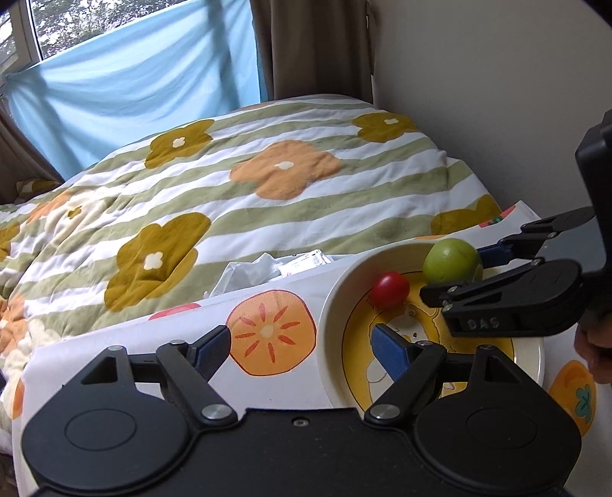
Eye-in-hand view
* **pixel <229, 374> distance to camera:** 22.3 centimeters.
* **pixel <300, 66> distance to camera:** 105.8 centimeters.
* **pixel <415, 70> distance to camera:** 84.5 centimeters.
* **pixel <172, 279> distance to camera:** 51.5 centimeters.
* **pixel <524, 278> distance to camera:** 12.0 centimeters.
* **pixel <532, 274> distance to camera:** 11.7 centimeters.
